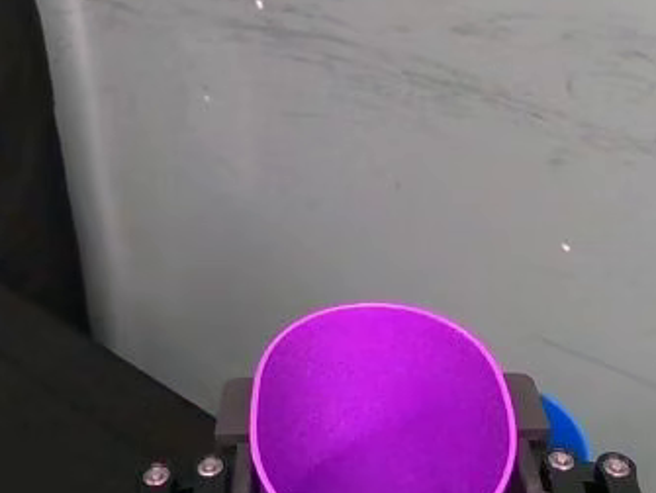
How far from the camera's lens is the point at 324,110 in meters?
0.703

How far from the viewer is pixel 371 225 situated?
28.45 inches

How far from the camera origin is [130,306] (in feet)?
3.632

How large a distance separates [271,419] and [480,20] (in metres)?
0.460

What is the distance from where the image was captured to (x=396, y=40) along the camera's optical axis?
61.7 cm

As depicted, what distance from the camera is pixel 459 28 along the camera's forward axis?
57.4cm

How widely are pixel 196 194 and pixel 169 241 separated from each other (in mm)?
108

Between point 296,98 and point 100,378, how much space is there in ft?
1.055

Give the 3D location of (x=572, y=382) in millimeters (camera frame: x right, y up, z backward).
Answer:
(200, -110, -646)

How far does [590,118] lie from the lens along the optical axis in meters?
0.537

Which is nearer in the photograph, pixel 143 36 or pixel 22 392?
pixel 22 392

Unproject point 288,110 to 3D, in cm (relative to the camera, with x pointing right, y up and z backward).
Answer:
(-3.8, 13.1, -73.2)

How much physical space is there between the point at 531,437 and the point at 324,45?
0.560 m

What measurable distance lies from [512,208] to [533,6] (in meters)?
0.161

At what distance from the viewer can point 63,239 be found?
0.977m

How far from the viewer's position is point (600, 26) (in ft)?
1.654

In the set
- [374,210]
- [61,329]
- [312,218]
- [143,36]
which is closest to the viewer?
[61,329]

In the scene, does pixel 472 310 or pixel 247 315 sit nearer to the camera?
pixel 472 310

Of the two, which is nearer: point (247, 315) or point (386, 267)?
point (386, 267)

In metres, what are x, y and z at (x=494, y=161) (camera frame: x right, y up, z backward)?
(0.131, 0.068, -0.604)

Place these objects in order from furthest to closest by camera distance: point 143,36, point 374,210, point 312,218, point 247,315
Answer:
point 247,315
point 143,36
point 312,218
point 374,210

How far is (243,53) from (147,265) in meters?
0.388

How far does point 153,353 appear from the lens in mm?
1120
